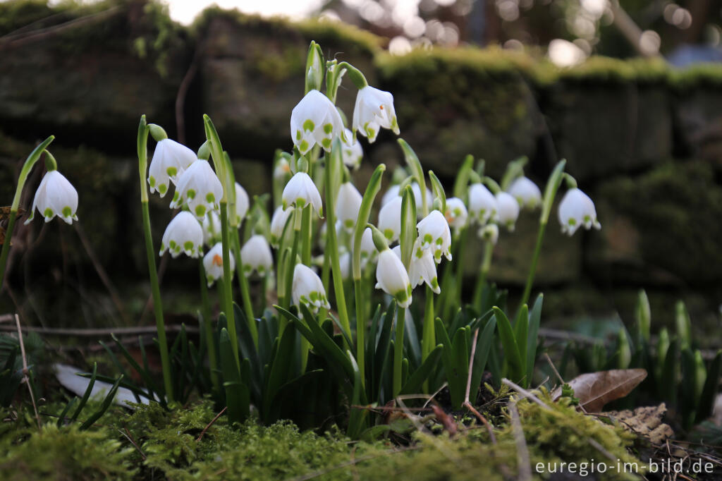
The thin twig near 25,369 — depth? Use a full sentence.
The thin twig near 25,369 lies at roughly 27 cm from the camera.
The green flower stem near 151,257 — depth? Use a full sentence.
The green flower stem near 151,257 lies at roughly 28 cm from the camera.
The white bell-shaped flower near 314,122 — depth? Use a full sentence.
The white bell-shaped flower near 314,122 lies at roughly 26 cm from the camera.
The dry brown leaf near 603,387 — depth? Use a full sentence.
The dry brown leaf near 603,387 lies at roughly 31 cm from the camera.
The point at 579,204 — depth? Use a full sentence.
The point at 579,204 lies at roughly 34 cm from the camera.
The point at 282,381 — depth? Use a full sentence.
The point at 282,381 lies at roughly 29 cm from the camera.
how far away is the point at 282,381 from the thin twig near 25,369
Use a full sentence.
The segment joining the thin twig near 25,369 and the point at 282,381 has a length of 10 cm.
